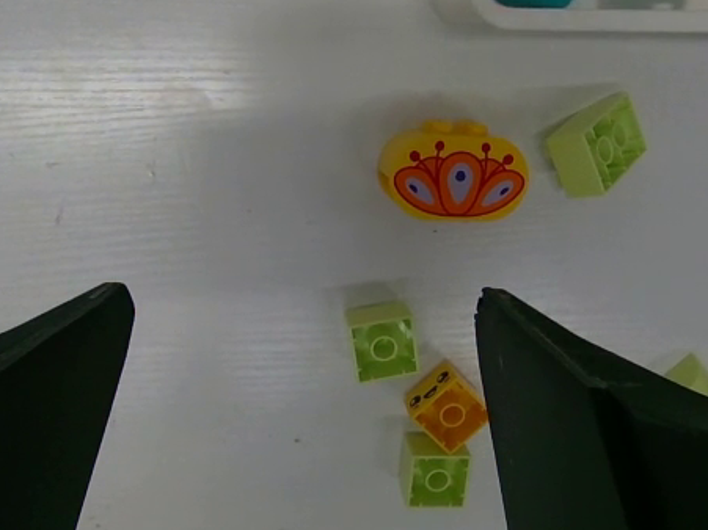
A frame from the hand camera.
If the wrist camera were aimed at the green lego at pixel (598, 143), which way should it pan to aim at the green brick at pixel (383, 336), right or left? left
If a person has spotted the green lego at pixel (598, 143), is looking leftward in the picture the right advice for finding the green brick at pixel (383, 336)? yes
